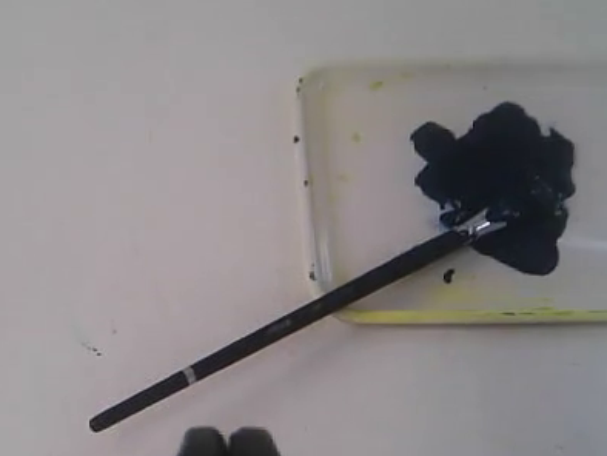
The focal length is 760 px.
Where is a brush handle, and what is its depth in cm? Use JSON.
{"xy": [453, 239], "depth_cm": 44.9}
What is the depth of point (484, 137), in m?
0.50
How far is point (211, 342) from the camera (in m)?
0.43
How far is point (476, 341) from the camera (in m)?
0.43
